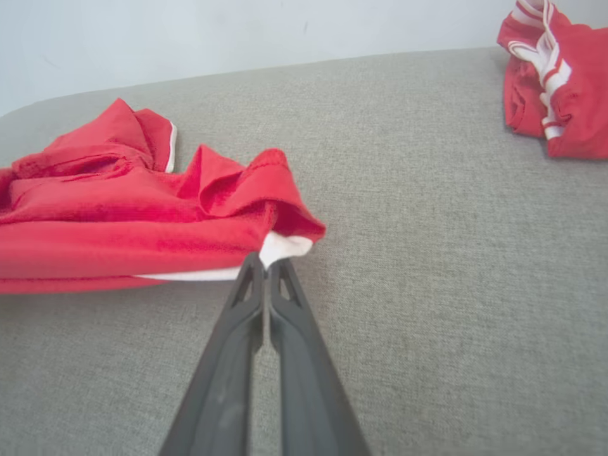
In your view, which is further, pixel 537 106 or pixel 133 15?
pixel 133 15

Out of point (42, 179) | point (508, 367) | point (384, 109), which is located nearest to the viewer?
point (508, 367)

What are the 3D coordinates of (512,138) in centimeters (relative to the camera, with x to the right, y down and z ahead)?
(14.2, -6.1, 22.7)

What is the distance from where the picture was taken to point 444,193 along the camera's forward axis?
0.655ft

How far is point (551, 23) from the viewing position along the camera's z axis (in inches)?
10.62

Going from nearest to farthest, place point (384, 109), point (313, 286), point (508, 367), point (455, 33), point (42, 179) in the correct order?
point (508, 367) < point (313, 286) < point (42, 179) < point (384, 109) < point (455, 33)

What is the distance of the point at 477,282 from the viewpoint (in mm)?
160

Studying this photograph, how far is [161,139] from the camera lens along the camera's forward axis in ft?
0.883

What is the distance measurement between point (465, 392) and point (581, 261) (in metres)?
0.093

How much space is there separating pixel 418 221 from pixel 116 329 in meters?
0.185

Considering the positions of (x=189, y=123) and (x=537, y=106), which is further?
(x=189, y=123)

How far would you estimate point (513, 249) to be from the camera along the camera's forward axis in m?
0.170

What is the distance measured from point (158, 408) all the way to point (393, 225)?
6.28 inches

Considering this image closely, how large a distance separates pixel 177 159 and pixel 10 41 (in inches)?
28.18

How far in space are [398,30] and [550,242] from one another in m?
0.460

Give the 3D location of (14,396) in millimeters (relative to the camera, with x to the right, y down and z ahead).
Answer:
(-165, 96, 151)

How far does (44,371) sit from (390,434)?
0.187 meters

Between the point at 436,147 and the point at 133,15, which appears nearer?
the point at 436,147

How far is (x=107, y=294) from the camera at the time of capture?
0.589 ft

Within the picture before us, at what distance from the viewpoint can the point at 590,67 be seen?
8.76 inches

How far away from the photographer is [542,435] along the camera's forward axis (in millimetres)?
117

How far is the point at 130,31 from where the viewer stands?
57.3 cm

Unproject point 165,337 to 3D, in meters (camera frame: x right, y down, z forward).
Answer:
(-0.075, 0.059, 0.159)
